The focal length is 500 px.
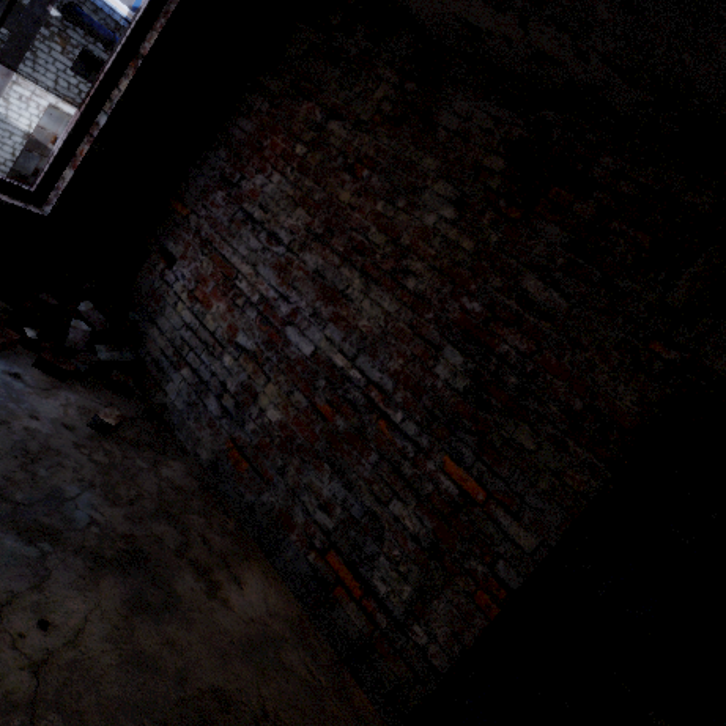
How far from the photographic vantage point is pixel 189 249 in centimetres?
398

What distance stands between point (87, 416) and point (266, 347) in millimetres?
1163

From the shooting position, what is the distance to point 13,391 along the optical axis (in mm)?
3117

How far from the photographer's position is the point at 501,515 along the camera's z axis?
252 centimetres

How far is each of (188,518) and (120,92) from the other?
113 inches

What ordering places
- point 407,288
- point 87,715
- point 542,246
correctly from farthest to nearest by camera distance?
point 407,288 → point 542,246 → point 87,715

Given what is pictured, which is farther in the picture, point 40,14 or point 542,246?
point 40,14

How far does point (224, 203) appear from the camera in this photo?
3862 mm

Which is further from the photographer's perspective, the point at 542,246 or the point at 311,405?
the point at 311,405

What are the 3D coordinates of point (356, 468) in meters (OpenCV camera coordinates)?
(-0.02, 0.60, 2.97)

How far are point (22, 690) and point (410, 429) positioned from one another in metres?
1.86

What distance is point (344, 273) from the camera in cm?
321

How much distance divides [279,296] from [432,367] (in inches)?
48.9

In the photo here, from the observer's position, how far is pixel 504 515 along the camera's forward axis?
251cm

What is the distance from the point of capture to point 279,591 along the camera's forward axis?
303 cm

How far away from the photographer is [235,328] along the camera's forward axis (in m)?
3.61

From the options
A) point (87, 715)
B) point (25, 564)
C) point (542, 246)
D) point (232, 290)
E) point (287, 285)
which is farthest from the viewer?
point (232, 290)

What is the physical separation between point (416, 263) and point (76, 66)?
41.8 metres

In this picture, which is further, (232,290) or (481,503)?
(232,290)

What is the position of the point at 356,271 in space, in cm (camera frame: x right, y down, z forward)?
(-3, -58, 316)

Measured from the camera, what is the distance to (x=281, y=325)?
341cm

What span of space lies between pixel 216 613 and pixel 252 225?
2.46 meters

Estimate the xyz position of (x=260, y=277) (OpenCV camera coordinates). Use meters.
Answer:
(-0.70, -0.61, 3.56)
